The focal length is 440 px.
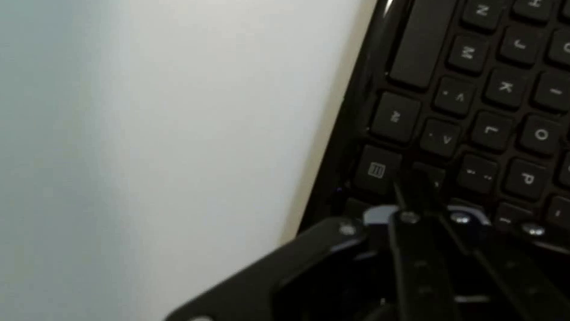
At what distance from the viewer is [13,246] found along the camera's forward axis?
0.21m

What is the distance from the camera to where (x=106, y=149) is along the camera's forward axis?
0.688 feet

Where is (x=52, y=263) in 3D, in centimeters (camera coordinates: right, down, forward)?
(-10.4, 4.6, 21.0)

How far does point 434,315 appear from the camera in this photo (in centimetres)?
7.9

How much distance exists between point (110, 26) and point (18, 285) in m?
0.12

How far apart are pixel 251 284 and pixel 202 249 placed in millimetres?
110

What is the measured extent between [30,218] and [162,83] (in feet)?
0.28

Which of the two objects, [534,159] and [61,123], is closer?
[534,159]

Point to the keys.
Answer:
(507, 87)

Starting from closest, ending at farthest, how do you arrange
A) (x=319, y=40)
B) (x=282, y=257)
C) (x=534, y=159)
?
(x=282, y=257)
(x=534, y=159)
(x=319, y=40)

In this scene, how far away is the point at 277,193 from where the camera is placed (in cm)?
20.2

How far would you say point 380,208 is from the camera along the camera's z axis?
5.86 inches

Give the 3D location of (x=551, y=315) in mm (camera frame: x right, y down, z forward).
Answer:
(49, 28, 77)

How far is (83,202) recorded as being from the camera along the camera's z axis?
210 mm

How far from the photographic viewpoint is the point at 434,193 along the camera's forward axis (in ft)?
0.47

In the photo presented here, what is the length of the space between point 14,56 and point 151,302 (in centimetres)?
12.9

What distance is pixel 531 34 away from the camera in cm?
17.4

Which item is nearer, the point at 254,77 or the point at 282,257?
the point at 282,257
